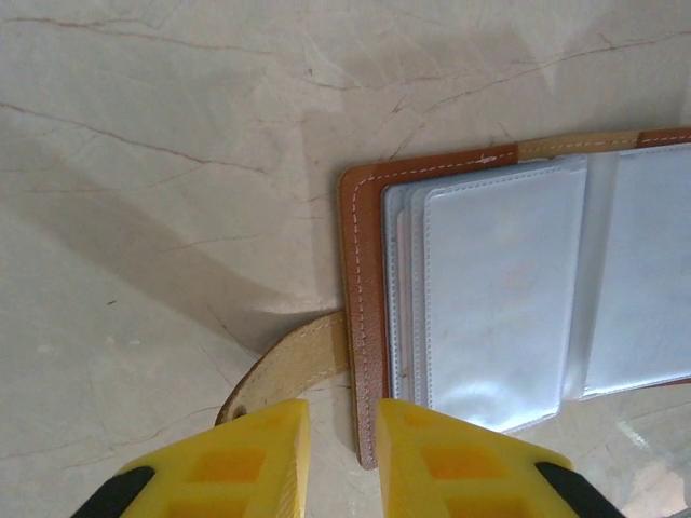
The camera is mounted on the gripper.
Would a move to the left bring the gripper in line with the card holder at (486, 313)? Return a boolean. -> false
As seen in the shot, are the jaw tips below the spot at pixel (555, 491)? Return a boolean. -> false
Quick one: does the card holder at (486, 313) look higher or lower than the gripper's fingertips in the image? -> higher
